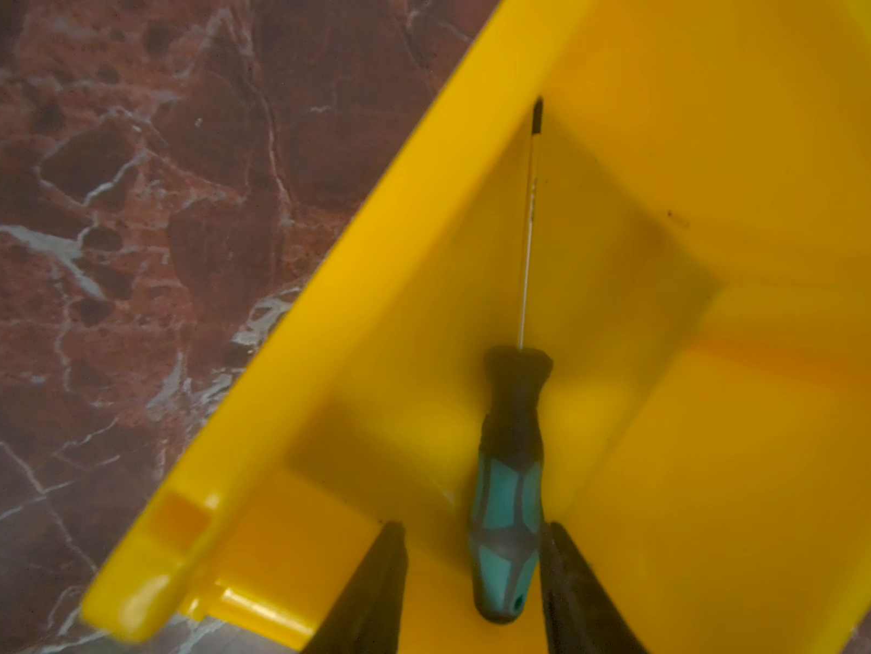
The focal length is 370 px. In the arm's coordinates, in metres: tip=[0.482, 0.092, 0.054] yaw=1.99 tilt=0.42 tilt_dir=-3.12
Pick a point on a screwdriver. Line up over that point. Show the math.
Screwdriver: pixel (505, 509)
Going straight down, the gripper lands at: (455, 468)
Error right in the image ~ 0.012 m
Error up in the image ~ -0.002 m
Image right, in the arm's axes = (cos(yaw), sin(yaw)) = (cos(1.99), sin(1.99)) = (-0.407, 0.913)
Image up, in the arm's axes = (-sin(yaw), cos(yaw)) = (-0.913, -0.407)
Move = error right * image right + error up * image up = 0.012 * (-0.407, 0.913) + (-0.002) * (-0.913, -0.407) = (-0.003, 0.012) m
New position = tip + move = (0.482, 0.092) + (-0.003, 0.012) = (0.479, 0.104) m
Length of the move = sqrt((-0.003)**2 + 0.012**2) = 0.012 m
Lined up before moving (within 0.02 m)? 0.012 < 0.02, so yes
